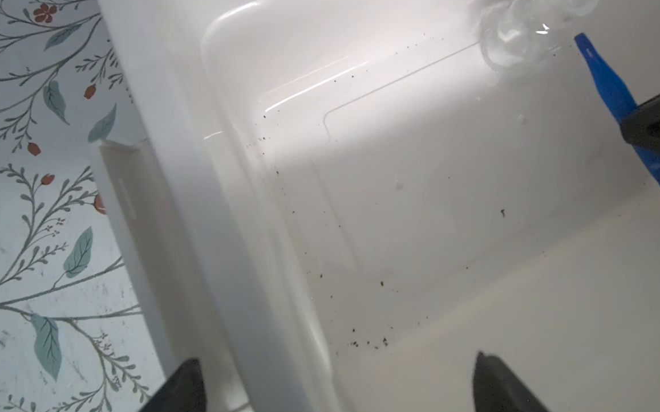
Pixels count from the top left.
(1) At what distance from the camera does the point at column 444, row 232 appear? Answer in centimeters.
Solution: Around 27.6 cm.
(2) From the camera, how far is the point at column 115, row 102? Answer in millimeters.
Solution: Depth: 278 mm.
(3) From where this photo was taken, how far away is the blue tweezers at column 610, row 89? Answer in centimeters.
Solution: I'd say 22.0 cm.
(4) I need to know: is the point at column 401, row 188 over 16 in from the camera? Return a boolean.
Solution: false
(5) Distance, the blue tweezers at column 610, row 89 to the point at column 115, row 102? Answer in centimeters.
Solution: ~32.9 cm
